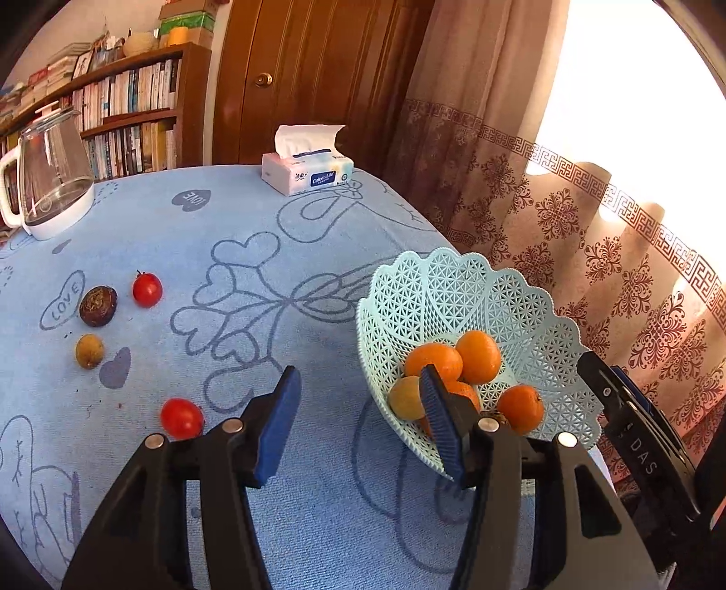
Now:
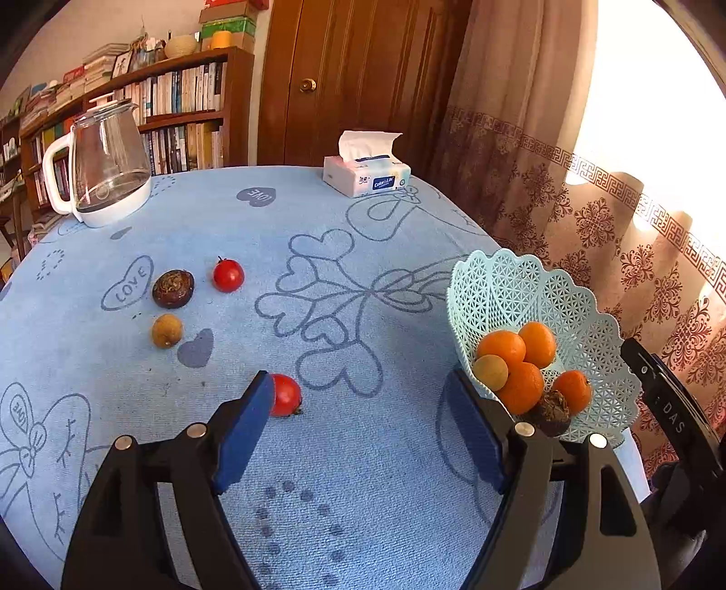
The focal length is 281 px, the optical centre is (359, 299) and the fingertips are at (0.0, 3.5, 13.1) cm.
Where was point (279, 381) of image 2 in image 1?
[181, 406]
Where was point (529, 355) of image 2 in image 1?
[468, 370]
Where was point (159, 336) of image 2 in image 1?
[81, 357]
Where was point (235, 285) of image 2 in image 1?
[153, 299]
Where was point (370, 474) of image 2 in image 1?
[276, 505]
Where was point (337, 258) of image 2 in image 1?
[258, 264]
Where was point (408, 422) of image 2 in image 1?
[319, 449]
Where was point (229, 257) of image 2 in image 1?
[147, 271]
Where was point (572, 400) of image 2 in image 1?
[519, 421]
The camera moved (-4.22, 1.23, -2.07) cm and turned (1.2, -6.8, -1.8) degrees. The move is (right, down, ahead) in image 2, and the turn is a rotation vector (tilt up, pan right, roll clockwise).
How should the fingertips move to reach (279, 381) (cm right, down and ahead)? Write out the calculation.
In image 1: (181, 406)
Lens distortion: too large to triangulate
Estimated depth: about 15.8 cm
Right of the camera: about -4.8 cm
Down from the camera: about 4.9 cm
From the fingertips = (right, down, depth) - fingertips = (-4.8, 4.9, 15.8) - (0.0, 3.5, 13.1) = (-4.8, 1.4, 2.7) cm
Would the fingertips close on that exact spot? no
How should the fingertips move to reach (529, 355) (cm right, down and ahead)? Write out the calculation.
In image 1: (468, 370)
Lens distortion: too large to triangulate
Estimated depth: about 20.0 cm
Right of the camera: about 14.2 cm
Down from the camera: about 4.7 cm
From the fingertips = (right, down, depth) - fingertips = (14.2, 4.7, 20.0) - (0.0, 3.5, 13.1) = (14.2, 1.2, 6.9) cm
Would the fingertips close on that exact spot? no
